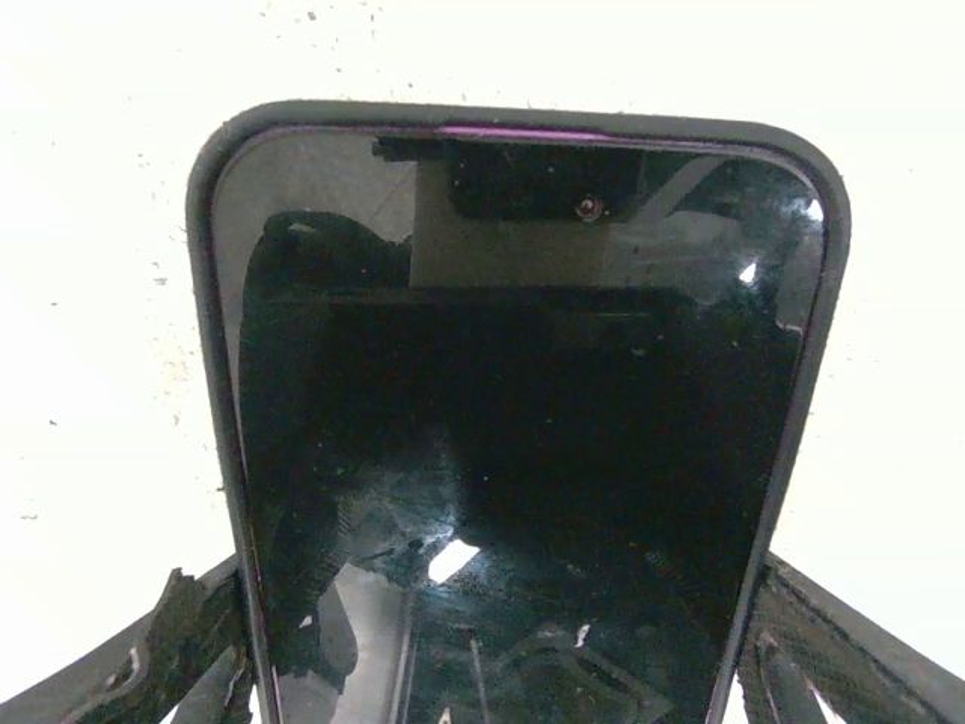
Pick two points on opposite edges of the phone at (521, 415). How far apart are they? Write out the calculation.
Real span ≈ 7.8 cm
Endpoints: (220, 412), (800, 419)
Span in pixels = sqrt((800 - 220)^2 + (419 - 412)^2) = 580 px
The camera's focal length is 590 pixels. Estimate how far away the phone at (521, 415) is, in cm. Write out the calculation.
Distance = focal length * real span / span in pixels = 590 * 7.8 / 580 = 7.9 cm
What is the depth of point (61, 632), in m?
0.103
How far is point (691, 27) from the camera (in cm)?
6.7
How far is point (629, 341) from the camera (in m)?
0.074
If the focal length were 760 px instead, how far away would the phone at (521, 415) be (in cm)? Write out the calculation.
Distance = focal length * real span / span in pixels = 760 * 7.8 / 580 = 10.2 cm
